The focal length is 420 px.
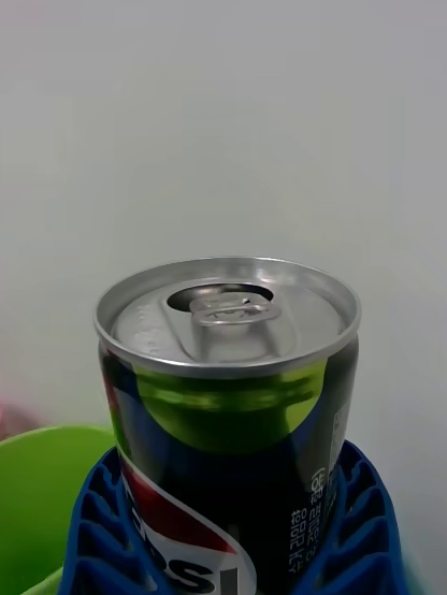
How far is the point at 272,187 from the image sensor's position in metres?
0.229

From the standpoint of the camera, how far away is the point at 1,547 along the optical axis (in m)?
0.338

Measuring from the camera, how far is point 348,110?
0.651ft

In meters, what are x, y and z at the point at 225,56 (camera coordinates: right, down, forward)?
(0.001, -0.125, 0.219)

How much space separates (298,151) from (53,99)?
0.579 ft

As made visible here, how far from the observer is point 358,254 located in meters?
0.217

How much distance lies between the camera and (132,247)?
289mm

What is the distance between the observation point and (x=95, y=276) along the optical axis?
1.037 ft

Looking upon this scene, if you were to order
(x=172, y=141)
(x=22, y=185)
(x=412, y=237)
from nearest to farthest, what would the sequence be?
(x=412, y=237) < (x=172, y=141) < (x=22, y=185)

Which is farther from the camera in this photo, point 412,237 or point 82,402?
point 82,402

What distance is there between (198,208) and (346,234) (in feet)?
0.294

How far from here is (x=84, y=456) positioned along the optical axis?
0.348m

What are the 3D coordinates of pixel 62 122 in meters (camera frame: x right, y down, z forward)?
(-0.108, -0.118, 0.286)

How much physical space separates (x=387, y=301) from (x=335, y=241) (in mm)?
41

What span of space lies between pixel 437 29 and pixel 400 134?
0.043 meters

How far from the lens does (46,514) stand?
35.5 centimetres

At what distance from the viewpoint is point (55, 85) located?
27.9 centimetres

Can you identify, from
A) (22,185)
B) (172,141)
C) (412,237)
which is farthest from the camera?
(22,185)

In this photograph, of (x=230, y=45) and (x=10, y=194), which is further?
(x=10, y=194)

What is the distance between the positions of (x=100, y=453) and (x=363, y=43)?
327mm

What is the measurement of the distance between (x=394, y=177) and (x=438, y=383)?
0.109 m

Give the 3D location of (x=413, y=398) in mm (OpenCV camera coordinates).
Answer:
(103, 55, 227)
